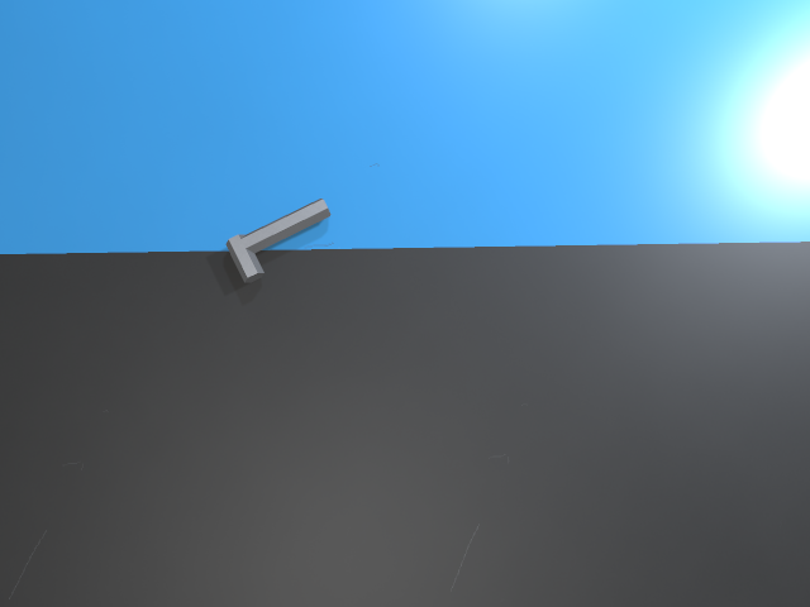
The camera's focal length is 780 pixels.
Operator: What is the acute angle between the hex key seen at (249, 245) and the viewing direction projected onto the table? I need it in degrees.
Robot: 62
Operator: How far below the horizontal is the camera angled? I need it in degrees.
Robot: 77
